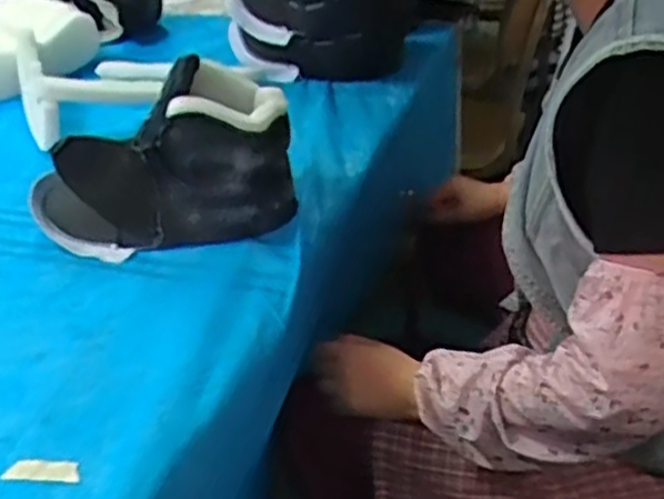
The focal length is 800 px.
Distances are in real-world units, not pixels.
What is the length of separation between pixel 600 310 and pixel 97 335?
42.1 centimetres

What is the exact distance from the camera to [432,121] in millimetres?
1154

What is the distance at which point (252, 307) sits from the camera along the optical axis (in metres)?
0.714

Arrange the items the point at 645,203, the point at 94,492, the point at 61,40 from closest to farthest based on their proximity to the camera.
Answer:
1. the point at 94,492
2. the point at 645,203
3. the point at 61,40

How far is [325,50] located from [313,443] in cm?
53.0

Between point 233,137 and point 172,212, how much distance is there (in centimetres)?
10.8

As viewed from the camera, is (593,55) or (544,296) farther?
(544,296)

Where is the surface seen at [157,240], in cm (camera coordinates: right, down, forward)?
(-17.6, -0.9, 81.0)

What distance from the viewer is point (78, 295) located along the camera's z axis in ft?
2.470

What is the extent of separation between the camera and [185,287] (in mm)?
736

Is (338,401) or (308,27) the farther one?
(308,27)

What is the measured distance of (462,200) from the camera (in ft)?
3.779

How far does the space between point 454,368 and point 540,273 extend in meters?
0.122

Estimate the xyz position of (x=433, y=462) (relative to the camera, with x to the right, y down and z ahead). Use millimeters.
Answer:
(101, 212, 793)

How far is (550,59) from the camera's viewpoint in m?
1.564

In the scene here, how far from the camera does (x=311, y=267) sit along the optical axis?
780mm

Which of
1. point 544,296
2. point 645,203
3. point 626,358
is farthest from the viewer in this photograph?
point 645,203

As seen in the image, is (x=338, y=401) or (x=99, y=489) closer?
(x=99, y=489)

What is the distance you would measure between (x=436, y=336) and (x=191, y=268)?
450mm

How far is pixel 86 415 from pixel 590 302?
404 mm

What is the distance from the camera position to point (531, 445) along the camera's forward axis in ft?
2.302

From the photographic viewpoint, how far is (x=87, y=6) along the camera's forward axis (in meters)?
1.356

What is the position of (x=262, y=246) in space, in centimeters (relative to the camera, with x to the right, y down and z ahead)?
(-6.9, -0.3, 79.2)
